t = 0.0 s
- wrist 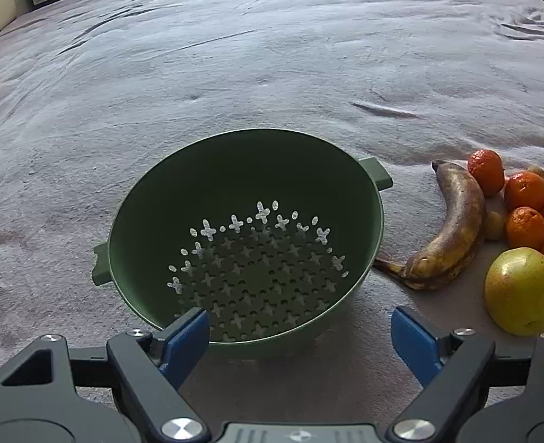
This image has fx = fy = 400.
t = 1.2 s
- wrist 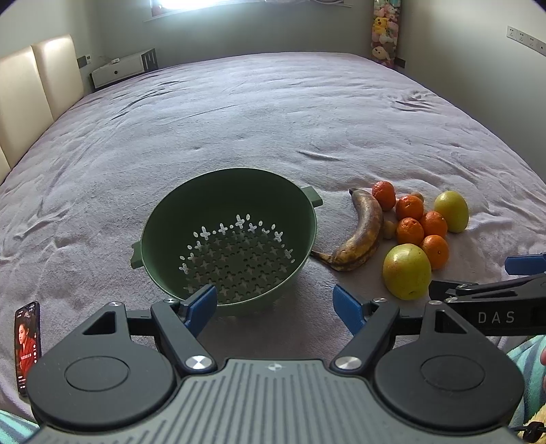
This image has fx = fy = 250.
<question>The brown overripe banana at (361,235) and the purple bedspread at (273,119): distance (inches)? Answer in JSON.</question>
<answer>{"value_in": 16.8}</answer>
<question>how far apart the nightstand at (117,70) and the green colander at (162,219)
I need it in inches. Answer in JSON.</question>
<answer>{"value_in": 76.3}</answer>
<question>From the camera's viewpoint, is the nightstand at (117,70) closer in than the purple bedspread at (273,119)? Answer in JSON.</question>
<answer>{"value": false}</answer>
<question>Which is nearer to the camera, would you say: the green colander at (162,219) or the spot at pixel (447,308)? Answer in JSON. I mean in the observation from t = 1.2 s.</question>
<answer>{"value": "spot at pixel (447,308)"}</answer>
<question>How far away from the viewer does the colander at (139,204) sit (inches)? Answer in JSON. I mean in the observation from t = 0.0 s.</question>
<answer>{"value_in": 12.0}</answer>
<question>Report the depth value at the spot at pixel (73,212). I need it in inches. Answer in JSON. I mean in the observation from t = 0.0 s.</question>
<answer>{"value_in": 16.1}</answer>
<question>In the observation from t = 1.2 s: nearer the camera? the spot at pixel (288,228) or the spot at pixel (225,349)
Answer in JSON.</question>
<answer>{"value": "spot at pixel (225,349)"}</answer>
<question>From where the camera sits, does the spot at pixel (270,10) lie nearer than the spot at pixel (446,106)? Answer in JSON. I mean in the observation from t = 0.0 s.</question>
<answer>{"value": false}</answer>
